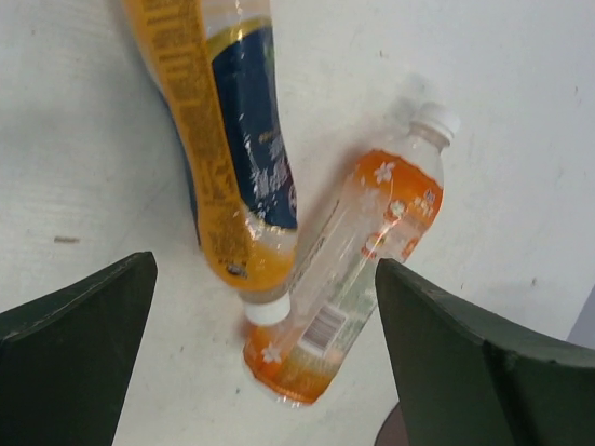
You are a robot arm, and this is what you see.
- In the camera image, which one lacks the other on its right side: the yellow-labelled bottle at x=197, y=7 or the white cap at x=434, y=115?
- The white cap.
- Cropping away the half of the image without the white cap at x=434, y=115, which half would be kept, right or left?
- Right.
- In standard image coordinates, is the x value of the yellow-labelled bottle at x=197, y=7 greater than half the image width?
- No.
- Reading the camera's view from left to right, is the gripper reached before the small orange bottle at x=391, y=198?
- Yes.
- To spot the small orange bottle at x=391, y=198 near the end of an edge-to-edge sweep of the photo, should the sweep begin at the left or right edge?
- Left.
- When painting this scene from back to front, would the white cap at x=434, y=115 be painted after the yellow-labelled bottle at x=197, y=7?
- No.
